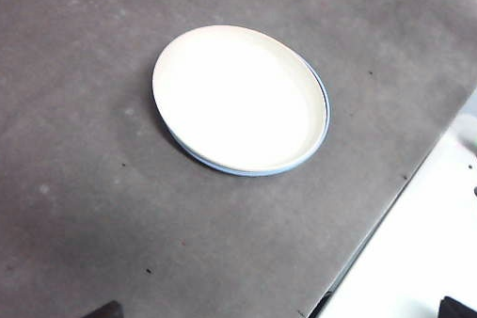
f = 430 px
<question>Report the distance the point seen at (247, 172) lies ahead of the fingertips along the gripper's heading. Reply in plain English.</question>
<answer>The point seen at (247, 172) is 13.9 inches ahead.</answer>
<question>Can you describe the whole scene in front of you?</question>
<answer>I'm looking down at a dark, slightly speckled surface with an empty white plate near the top, its edge showing blue. The surface ends along a diagonal line at the lower right, and beyond it is a bright white area. Small dark shapes poke in at the bottom of the view.</answer>
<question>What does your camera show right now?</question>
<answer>A white plate with a blue edge sits on a dark grey-brown surface, with a bright white area off to the right.</answer>
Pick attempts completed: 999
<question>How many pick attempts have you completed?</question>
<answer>999 pick attempts.</answer>
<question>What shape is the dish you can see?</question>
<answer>It is round, looking oval from this angle.</answer>
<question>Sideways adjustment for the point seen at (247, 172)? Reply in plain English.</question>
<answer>1.6 inches to the left.</answer>
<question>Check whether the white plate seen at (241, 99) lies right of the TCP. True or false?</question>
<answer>false</answer>
